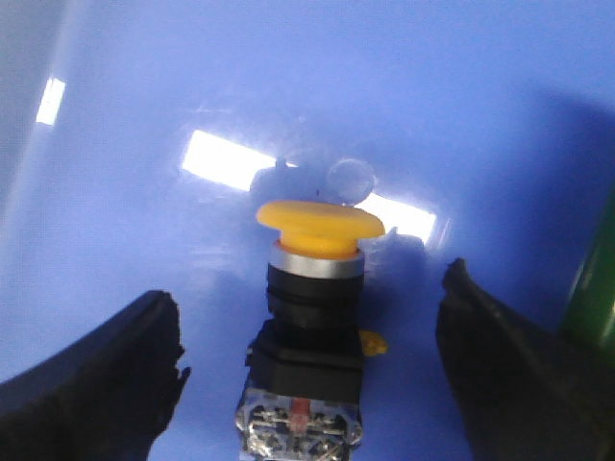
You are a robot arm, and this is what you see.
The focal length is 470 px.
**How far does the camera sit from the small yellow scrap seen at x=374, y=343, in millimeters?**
approximately 150 mm

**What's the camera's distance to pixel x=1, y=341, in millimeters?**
approximately 162 mm

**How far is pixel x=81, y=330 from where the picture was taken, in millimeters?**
approximately 162 mm

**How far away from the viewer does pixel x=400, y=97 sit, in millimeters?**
approximately 157 mm

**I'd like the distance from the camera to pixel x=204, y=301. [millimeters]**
approximately 161 mm

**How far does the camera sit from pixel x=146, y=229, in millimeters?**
approximately 161 mm

